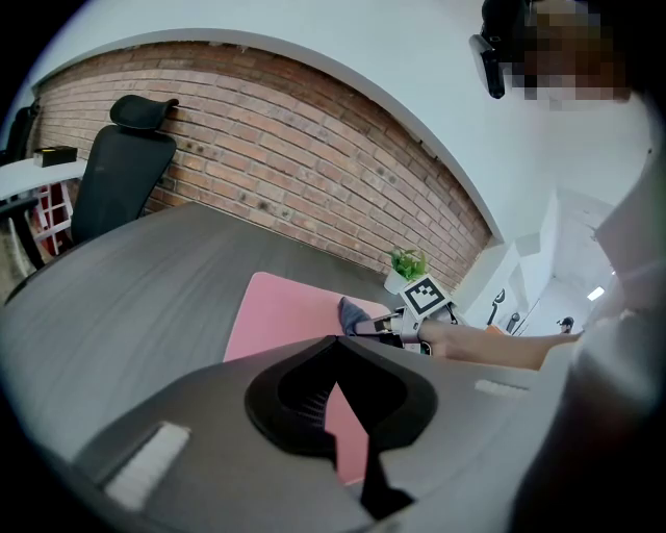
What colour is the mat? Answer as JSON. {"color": "pink"}
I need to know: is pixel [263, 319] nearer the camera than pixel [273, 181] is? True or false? true
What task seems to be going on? Someone seems to be handling a cloth on a table with hand-held grippers.
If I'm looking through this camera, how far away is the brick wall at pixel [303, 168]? 0.566 m
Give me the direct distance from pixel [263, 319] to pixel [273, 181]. 0.537 m
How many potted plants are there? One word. One
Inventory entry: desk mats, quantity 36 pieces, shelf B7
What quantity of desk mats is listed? The listed quantity is 36 pieces.
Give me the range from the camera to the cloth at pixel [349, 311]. 0.360 m
